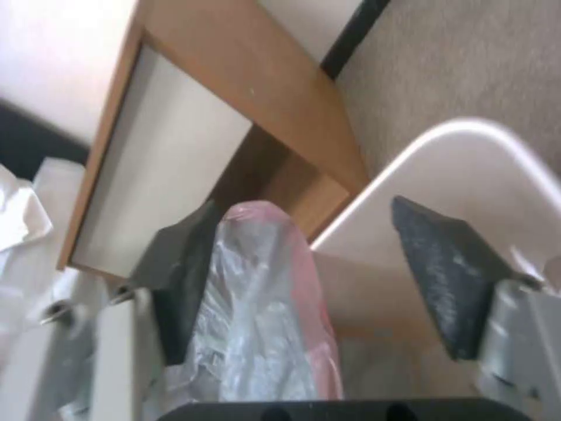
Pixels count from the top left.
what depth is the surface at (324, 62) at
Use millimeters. 720 millimeters
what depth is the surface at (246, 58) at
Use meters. 0.443 meters
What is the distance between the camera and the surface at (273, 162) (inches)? 29.8 inches
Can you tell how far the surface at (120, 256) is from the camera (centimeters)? 51.7 centimeters
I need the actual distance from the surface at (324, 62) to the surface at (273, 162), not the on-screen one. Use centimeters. 23.0 centimeters
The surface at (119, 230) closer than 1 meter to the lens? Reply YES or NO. YES
